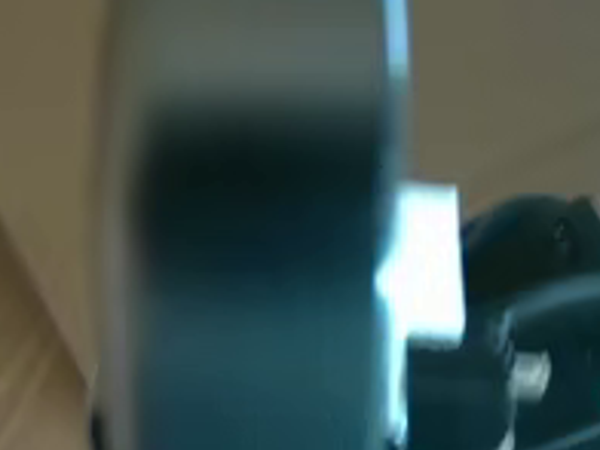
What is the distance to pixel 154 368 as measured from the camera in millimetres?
50

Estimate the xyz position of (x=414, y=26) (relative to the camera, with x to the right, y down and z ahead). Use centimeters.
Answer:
(9.4, -16.2, 85.3)

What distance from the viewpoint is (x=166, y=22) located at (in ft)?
0.164

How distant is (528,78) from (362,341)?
0.839 m

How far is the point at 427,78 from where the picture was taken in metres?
0.861

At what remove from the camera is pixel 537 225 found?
24.3cm

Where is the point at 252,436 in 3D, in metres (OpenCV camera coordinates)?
(-0.002, 0.011, 0.051)

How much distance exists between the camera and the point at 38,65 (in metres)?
0.886

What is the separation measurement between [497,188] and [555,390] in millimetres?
659

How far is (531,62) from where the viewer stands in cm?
85.5

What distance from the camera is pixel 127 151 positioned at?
0.159 ft

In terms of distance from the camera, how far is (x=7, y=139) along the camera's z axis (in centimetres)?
90.5

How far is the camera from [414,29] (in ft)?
2.799

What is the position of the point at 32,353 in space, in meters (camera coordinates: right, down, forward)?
(-0.237, 0.114, 0.864)
